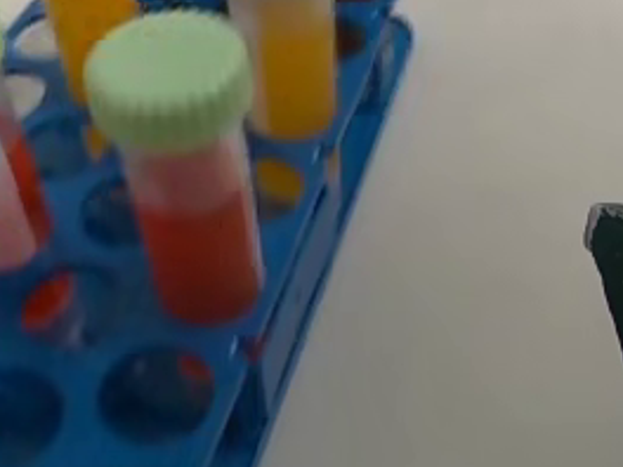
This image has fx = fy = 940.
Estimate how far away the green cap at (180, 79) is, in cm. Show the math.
True size: about 3.3 cm
Edges: (87, 95), (248, 68)
Size in pixels = sqrt((248 - 87)^2 + (95 - 68)^2) = 163 px
Distance = focal length * true size / size in pixels = 940 * 3.3 / 163 = 19.0 cm
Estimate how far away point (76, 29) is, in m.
0.28
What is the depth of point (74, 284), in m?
0.24
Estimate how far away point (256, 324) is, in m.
0.22
